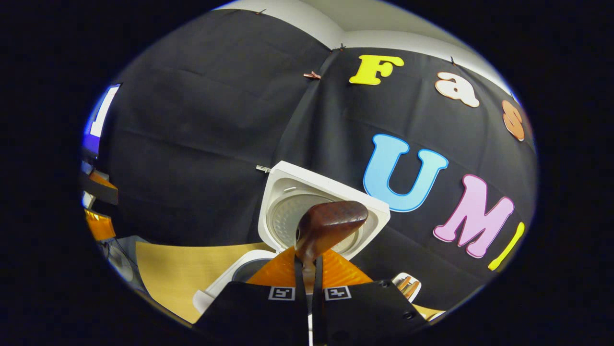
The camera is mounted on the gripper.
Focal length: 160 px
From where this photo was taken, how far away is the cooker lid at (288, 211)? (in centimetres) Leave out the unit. 27
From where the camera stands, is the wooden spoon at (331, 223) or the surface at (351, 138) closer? wooden spoon at (331, 223)
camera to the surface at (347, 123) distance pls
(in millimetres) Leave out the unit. 600
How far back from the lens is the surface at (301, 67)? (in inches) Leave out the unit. 26
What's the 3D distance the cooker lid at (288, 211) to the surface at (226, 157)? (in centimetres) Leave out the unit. 65
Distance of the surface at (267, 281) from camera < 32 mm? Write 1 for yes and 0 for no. 0
